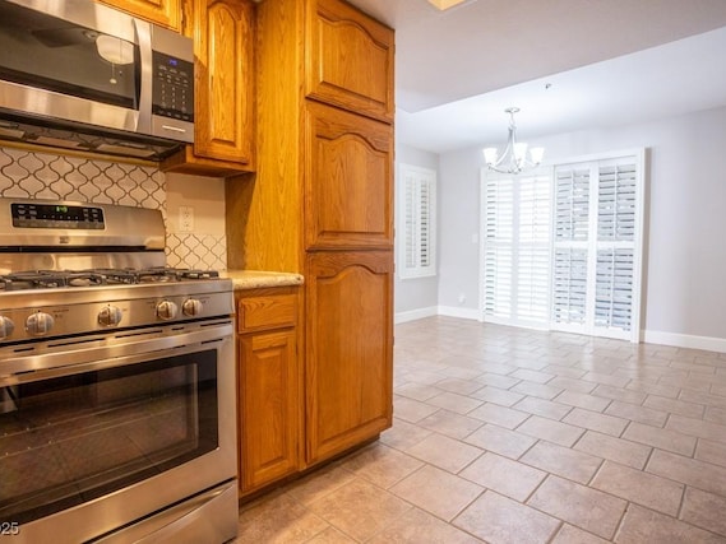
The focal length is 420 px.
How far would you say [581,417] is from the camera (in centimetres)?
276

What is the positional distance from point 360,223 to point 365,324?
0.51 meters

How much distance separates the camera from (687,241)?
4504 millimetres

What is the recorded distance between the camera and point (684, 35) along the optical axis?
2.30m

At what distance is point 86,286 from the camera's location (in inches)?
48.1

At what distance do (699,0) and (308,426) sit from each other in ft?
8.74

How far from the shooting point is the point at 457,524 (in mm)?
1683

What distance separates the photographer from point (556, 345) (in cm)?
467

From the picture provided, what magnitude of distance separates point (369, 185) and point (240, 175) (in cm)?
65

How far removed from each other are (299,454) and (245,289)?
0.80 metres

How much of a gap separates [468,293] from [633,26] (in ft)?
14.3

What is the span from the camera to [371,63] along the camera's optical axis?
2.12 meters

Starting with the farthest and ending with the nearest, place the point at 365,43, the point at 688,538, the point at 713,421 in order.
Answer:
the point at 713,421 → the point at 365,43 → the point at 688,538

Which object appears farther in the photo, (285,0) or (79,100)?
(285,0)

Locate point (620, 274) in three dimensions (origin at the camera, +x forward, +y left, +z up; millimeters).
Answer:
(4866, -2939, -30)

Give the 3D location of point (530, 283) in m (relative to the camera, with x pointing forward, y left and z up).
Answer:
(5.60, -2.20, -0.15)

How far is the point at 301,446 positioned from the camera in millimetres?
1881

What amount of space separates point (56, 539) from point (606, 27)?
3.14m

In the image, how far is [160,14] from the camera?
1.64 metres

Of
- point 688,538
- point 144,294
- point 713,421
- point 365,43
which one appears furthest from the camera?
point 713,421

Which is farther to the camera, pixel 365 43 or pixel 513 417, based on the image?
pixel 513 417

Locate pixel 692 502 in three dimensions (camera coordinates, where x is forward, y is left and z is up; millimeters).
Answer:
(1845, -1419, -997)

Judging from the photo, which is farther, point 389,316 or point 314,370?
point 389,316
